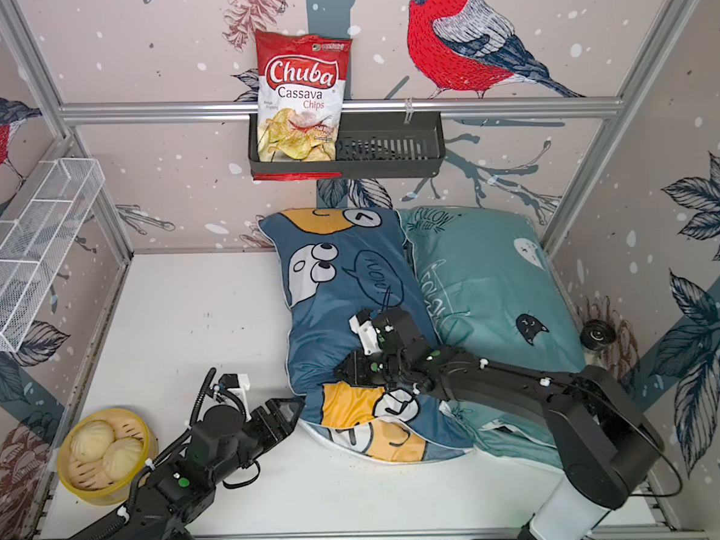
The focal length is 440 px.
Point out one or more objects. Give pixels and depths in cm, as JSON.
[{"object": "black wire shelf basket", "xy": [371, 145], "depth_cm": 108.4}, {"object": "horizontal aluminium bar", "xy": [65, 105], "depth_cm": 94.3}, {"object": "white wire mesh basket", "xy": [28, 245], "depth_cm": 81.3}, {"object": "red Chuba chips bag", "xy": [303, 78], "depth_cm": 84.4}]
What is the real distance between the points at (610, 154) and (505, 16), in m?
0.415
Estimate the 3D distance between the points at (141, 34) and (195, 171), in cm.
31.8
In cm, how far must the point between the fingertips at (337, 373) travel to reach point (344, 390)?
4.5
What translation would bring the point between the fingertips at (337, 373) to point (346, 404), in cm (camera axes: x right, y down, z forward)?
1.5, 5.3, -4.1
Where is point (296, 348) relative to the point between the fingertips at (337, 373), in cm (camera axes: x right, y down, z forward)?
-8.5, -4.5, 4.0
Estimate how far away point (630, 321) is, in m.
0.953
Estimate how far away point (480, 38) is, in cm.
87.4
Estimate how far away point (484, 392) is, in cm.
59.3
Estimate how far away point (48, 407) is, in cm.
94.8
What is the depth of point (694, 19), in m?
0.798
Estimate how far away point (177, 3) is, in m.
0.822
